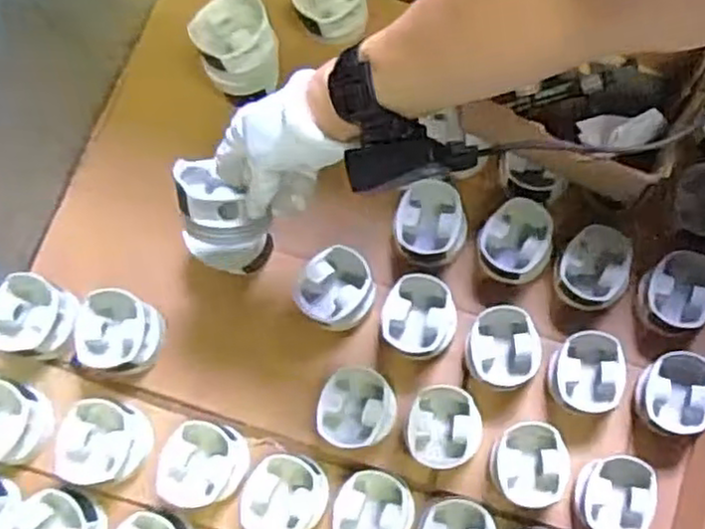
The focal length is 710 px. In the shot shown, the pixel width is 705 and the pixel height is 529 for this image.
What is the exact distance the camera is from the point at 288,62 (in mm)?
838

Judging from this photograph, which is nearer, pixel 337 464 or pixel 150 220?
pixel 337 464

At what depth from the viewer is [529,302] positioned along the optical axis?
2.301ft

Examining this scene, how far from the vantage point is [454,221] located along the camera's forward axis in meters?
0.714

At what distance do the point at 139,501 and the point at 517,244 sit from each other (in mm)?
445

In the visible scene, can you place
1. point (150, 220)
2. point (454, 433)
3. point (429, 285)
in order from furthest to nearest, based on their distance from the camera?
1. point (150, 220)
2. point (429, 285)
3. point (454, 433)

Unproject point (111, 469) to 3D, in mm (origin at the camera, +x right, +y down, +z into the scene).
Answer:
(-217, 191, 681)

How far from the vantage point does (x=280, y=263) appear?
744mm

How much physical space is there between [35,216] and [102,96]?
14.6cm

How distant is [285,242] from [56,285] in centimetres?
22.1

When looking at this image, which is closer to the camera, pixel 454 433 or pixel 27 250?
pixel 454 433

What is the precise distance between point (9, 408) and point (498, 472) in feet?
1.516

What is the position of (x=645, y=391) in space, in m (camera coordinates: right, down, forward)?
(0.280, 0.121, 0.635)

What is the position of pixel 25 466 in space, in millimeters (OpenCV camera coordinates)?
(-308, 197, 722)

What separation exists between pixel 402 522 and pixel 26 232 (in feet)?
1.555

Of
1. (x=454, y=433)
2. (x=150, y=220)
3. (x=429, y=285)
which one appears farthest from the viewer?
(x=150, y=220)

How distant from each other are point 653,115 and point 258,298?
0.419 m

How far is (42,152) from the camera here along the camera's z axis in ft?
2.577

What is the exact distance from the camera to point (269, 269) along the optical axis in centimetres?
74.2

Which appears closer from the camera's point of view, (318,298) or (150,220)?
(318,298)

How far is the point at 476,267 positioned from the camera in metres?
0.715

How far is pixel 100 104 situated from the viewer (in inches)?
32.51

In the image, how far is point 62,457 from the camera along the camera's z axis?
0.693 metres
